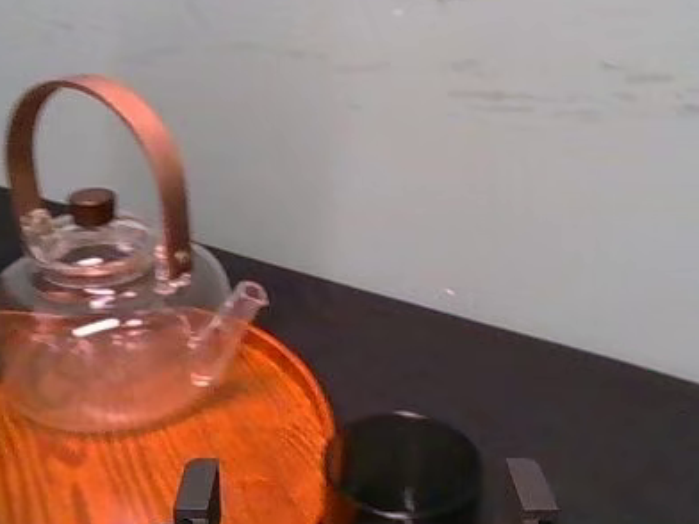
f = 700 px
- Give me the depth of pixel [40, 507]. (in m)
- 0.335 m
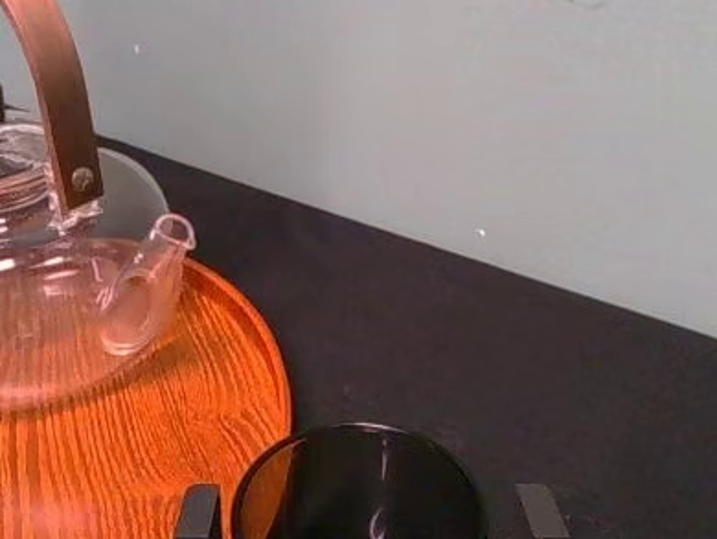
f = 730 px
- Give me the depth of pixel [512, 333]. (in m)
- 0.352 m
